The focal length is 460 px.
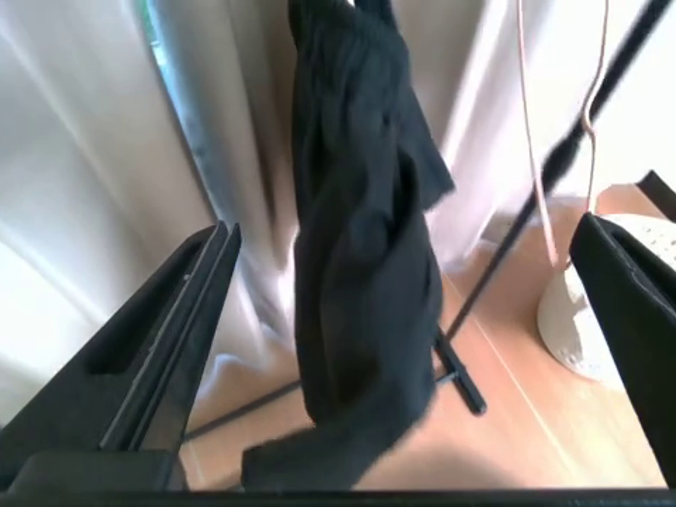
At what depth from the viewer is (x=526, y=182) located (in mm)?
1160

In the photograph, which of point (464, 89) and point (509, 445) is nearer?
point (464, 89)

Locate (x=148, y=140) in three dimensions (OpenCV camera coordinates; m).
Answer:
(-0.233, -0.141, 0.587)

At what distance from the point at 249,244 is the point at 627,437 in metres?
1.087

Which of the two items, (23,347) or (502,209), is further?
(502,209)

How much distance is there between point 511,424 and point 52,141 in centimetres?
115.7

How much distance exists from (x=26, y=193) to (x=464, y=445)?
1.069 meters

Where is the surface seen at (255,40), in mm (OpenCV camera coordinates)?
(-94, -247, 539)

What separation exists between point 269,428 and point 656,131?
1.343 meters

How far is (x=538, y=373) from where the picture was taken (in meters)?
1.239

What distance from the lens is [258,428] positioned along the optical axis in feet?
3.960

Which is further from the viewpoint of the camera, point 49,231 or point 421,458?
point 421,458

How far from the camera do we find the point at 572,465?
1113 millimetres

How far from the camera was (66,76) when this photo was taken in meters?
0.482

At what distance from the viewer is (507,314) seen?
133.7cm

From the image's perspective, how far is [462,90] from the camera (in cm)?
70.8

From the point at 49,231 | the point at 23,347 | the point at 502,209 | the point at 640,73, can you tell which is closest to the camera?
the point at 49,231

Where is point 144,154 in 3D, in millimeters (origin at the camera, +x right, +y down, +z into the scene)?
(-245, -127, 603)

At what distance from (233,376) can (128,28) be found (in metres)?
1.001

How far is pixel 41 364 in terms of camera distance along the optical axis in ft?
2.726

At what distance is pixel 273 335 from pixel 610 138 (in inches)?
40.66

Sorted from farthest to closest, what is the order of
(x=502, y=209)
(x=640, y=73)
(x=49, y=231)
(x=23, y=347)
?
(x=502, y=209), (x=640, y=73), (x=23, y=347), (x=49, y=231)

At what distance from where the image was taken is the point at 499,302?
1.362 meters
